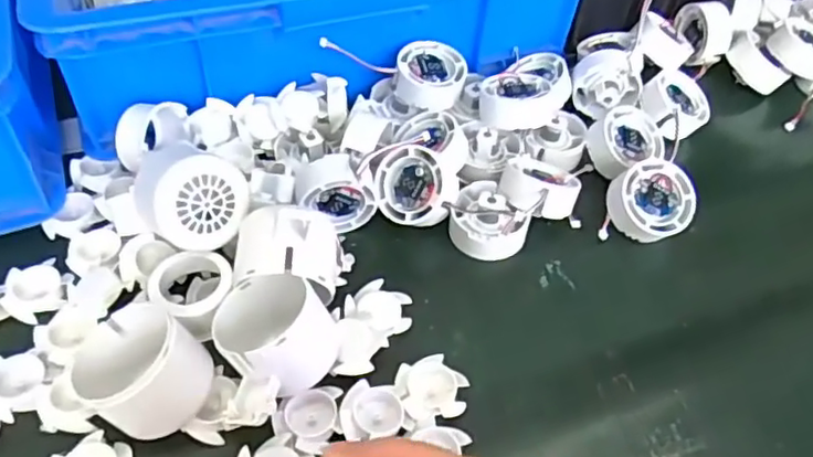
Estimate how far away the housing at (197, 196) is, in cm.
41.1
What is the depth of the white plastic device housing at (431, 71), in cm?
52.0
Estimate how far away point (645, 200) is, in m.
0.46
